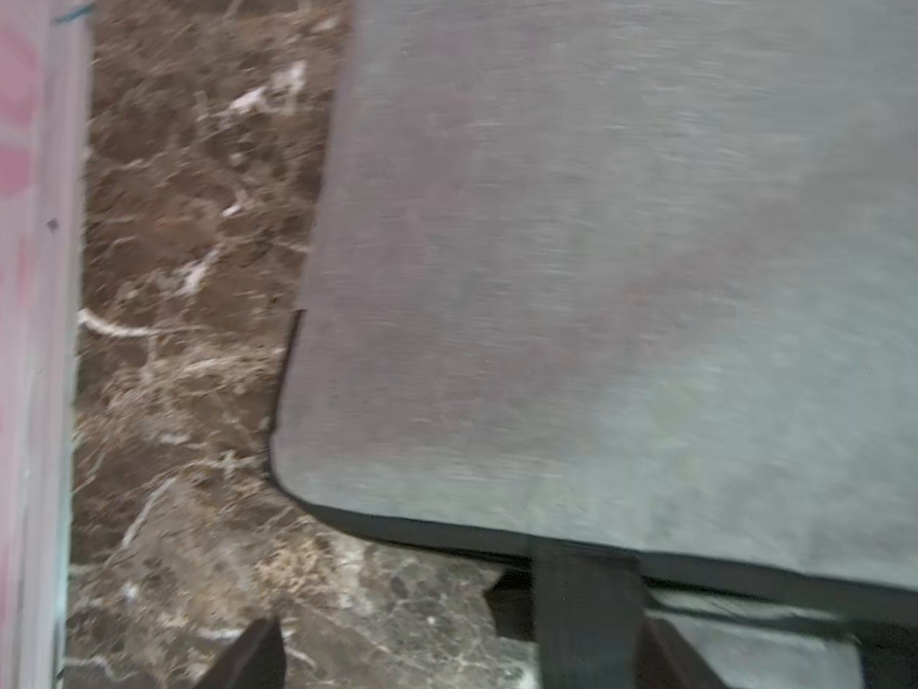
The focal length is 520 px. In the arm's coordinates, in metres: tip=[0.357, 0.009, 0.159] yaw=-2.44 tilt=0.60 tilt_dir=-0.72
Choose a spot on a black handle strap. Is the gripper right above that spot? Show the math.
Black handle strap: at (584, 650)
Where the gripper would land: (482, 548)
Gap right in the picture ≈ 0.031 m
Gap up in the picture ≈ -0.027 m
Picture right, in the arm's axes = (cos(yaw), sin(yaw)) = (cos(-2.44), sin(-2.44)) = (-0.764, -0.645)
Picture up, in the arm's axes = (-sin(yaw), cos(yaw)) = (0.645, -0.764)
Move = gap right × picture right + gap up × picture up = 0.031 × (-0.764, -0.645) + (-0.027) × (0.645, -0.764) = (-0.041, 0.001) m
Target = tip + move = (0.357, 0.009) + (-0.041, 0.001) = (0.316, 0.010) m
Distance to move = √((-0.041)² + 0.001²) = 0.041 m
Lined up (within 0.02 m)? 0.041 ≥ 0.02, so no
